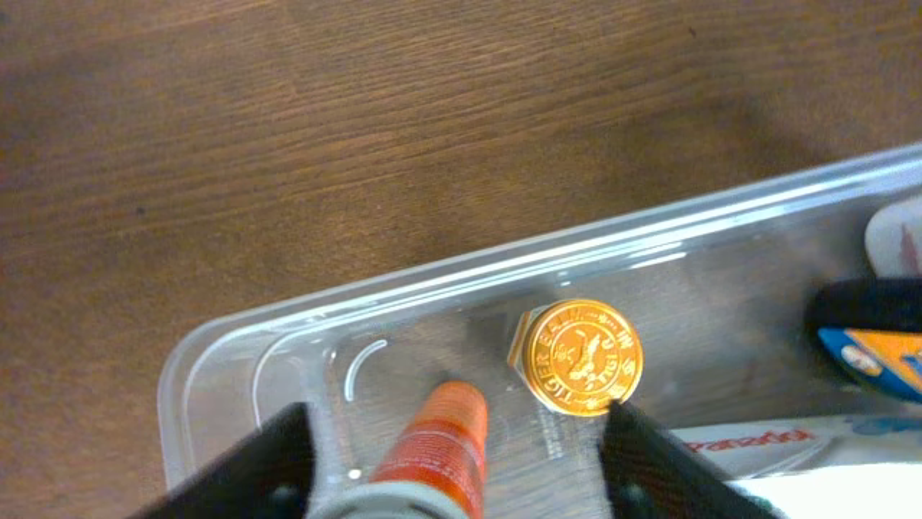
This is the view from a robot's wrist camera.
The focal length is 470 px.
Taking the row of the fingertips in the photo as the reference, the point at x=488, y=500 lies below it.
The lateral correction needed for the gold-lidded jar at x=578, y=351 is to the right.
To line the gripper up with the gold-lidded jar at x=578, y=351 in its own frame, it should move 0.039 m right and 0.024 m down.
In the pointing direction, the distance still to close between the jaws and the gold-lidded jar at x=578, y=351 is 0.056 m.
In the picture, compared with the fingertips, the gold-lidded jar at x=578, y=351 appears higher.
